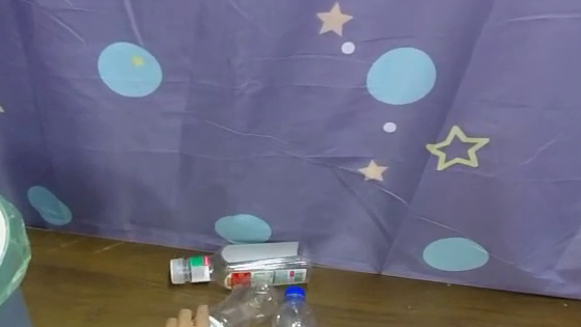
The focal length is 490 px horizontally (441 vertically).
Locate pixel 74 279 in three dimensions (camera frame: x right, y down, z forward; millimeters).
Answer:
(-320, 191, 675)

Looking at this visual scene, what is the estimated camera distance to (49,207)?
71.0 cm

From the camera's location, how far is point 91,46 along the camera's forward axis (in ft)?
1.709

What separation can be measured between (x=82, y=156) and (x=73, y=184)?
7.1 centimetres

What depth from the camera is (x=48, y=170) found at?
674 mm

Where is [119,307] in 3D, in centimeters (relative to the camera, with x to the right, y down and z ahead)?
(-24.1, 22.6, 64.9)

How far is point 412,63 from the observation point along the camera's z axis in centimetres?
56.0

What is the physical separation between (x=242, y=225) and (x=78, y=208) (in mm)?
262

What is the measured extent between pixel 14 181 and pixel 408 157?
1.884 ft

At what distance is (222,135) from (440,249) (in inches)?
14.19

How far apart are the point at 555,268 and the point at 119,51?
669 millimetres

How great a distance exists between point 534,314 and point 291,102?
20.15 inches

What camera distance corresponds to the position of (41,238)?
74.0 centimetres

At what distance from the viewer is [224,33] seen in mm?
508

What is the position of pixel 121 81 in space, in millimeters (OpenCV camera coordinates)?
(-194, -105, 547)

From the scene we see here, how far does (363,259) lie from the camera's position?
770 millimetres

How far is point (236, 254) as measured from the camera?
744 millimetres

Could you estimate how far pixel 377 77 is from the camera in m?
0.568
